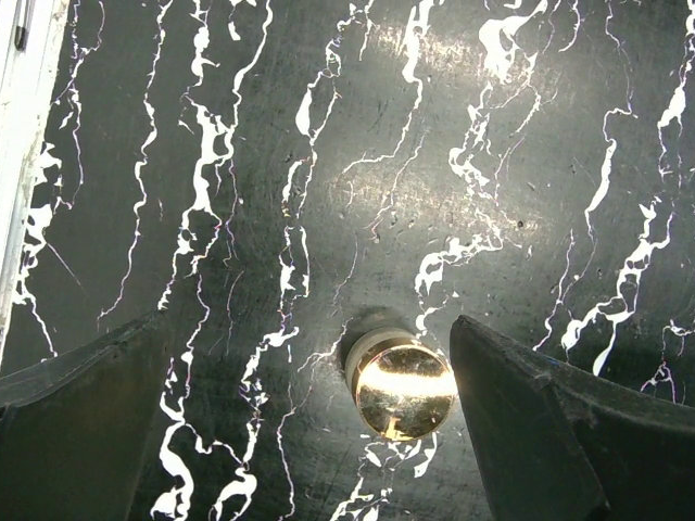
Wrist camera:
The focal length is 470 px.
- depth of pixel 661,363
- 330 mm
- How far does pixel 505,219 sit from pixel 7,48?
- 351 mm
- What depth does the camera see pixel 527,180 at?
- 309 mm
